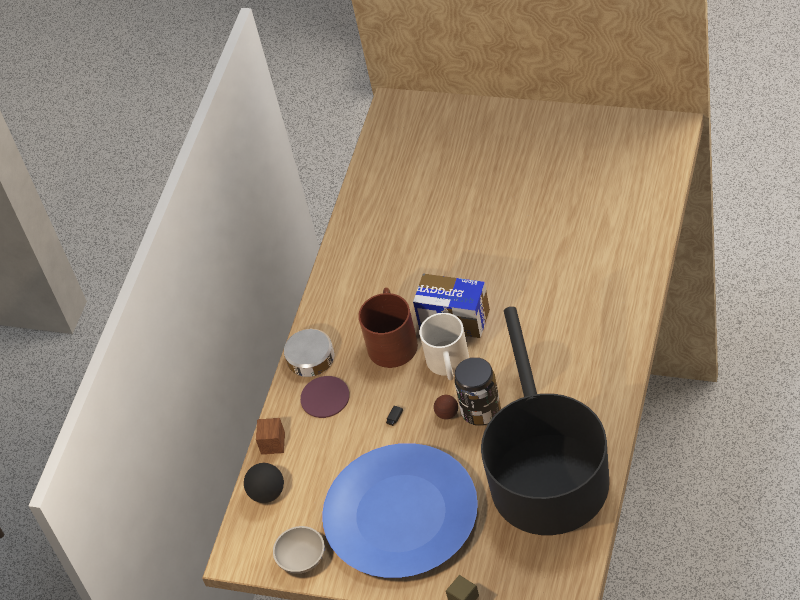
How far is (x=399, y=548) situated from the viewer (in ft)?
9.91

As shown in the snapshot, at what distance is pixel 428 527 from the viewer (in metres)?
3.04

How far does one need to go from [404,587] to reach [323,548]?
0.479ft

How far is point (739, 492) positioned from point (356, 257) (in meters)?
1.10

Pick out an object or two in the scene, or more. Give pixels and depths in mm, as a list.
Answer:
- ball (263, 482): 3071 mm
- block (270, 436): 3144 mm

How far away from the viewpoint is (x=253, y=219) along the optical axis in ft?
12.34

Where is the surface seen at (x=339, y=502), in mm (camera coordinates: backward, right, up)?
(-3083, -99, -333)

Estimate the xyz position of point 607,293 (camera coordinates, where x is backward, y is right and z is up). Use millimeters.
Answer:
(-3282, 363, 11)

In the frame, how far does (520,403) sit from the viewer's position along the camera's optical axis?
303.7cm

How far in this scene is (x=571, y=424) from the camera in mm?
3073

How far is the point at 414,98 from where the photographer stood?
3.65 meters

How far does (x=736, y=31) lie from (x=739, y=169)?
477 mm

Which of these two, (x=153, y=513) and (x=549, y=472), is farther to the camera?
(x=153, y=513)

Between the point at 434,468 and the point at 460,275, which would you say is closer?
the point at 434,468

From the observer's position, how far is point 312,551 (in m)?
3.04

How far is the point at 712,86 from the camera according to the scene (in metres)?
4.73

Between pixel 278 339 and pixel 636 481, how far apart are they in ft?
2.73

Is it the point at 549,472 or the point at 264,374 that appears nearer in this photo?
the point at 549,472
